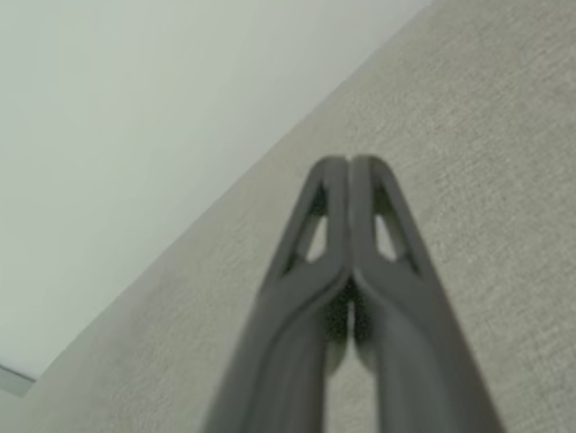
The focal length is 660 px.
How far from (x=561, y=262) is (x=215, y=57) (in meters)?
0.530

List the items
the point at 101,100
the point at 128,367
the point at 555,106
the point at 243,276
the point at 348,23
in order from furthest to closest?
the point at 101,100 → the point at 348,23 → the point at 128,367 → the point at 243,276 → the point at 555,106

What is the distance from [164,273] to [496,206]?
0.372 meters

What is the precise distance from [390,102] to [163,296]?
25.1 cm

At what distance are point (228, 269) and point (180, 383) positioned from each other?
0.079 meters

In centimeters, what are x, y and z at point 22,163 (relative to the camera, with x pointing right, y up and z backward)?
(-31.9, 6.5, -81.2)

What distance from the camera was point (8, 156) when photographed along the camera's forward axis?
2.642 ft

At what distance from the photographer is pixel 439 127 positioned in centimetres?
32.6

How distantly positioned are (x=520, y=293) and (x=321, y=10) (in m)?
0.473

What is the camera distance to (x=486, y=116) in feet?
0.974

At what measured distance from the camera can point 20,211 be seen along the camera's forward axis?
34.06 inches

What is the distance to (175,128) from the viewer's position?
75.3 centimetres

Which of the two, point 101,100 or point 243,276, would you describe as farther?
point 101,100

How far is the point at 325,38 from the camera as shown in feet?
2.157

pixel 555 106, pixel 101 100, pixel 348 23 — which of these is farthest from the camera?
pixel 101 100

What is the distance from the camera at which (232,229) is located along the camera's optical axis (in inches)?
19.45

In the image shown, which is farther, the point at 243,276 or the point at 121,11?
the point at 121,11

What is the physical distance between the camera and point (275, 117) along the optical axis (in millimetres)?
725

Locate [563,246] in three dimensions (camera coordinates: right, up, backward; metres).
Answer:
(0.094, -0.011, -0.222)

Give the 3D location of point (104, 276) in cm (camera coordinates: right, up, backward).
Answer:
(-25.0, -7.9, -93.2)

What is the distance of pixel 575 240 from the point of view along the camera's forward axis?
0.220 meters

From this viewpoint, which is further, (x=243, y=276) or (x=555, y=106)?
(x=243, y=276)

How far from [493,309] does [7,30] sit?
24.77 inches
